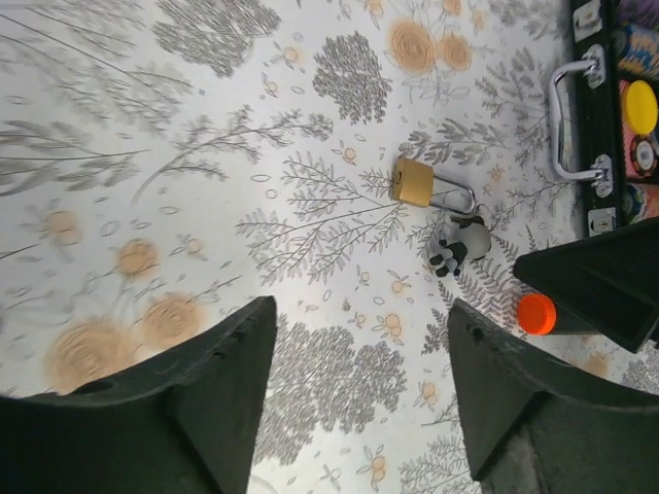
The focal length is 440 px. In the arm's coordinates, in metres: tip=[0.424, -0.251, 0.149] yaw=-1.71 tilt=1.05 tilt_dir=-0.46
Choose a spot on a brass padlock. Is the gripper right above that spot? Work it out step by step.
Brass padlock: pixel (411, 182)
Spot straight below the gripper: (255, 301)
Offset right in the image ~ 0.101 m
Offset up in the image ~ 0.081 m
Image right, in the arm's axes = (cos(yaw), sin(yaw)) = (cos(-1.71), sin(-1.71)) = (-0.139, -0.990)
Image up, in the arm's axes = (-sin(yaw), cos(yaw)) = (0.990, -0.139)
Move = offset right * image right + offset up * image up = 0.101 * (-0.139, -0.990) + 0.081 * (0.990, -0.139) = (0.066, -0.111) m
Goal = tip + move = (0.424, -0.251) + (0.066, -0.111) = (0.490, -0.362) m
Length of the move = sqrt(0.066**2 + (-0.111)**2) = 0.129 m
Lined up (within 0.02 m)? 0.129 >= 0.02, so no
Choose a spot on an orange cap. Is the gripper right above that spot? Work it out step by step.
Orange cap: pixel (536, 313)
Spot straight below the gripper: (255, 301)
Offset right in the image ~ 0.215 m
Offset up in the image ~ -0.010 m
Image right, in the arm's axes = (cos(yaw), sin(yaw)) = (cos(-1.71), sin(-1.71)) = (-0.139, -0.990)
Image up, in the arm's axes = (-sin(yaw), cos(yaw)) = (0.990, -0.139)
Move = offset right * image right + offset up * image up = 0.215 * (-0.139, -0.990) + (-0.010) * (0.990, -0.139) = (-0.040, -0.211) m
Goal = tip + move = (0.424, -0.251) + (-0.040, -0.211) = (0.384, -0.462) m
Length of the move = sqrt((-0.040)**2 + (-0.211)**2) = 0.215 m
Lined up (within 0.02 m)? 0.215 >= 0.02, so no
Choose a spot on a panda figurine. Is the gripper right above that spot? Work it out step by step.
Panda figurine: pixel (463, 244)
Spot straight below the gripper: (255, 301)
Offset right in the image ~ 0.148 m
Offset up in the image ~ 0.041 m
Image right, in the arm's axes = (cos(yaw), sin(yaw)) = (cos(-1.71), sin(-1.71)) = (-0.139, -0.990)
Image up, in the arm's axes = (-sin(yaw), cos(yaw)) = (0.990, -0.139)
Move = offset right * image right + offset up * image up = 0.148 * (-0.139, -0.990) + 0.041 * (0.990, -0.139) = (0.020, -0.152) m
Goal = tip + move = (0.424, -0.251) + (0.020, -0.152) = (0.444, -0.403) m
Length of the move = sqrt(0.020**2 + (-0.152)**2) = 0.153 m
Lined up (within 0.02 m)? 0.153 >= 0.02, so no
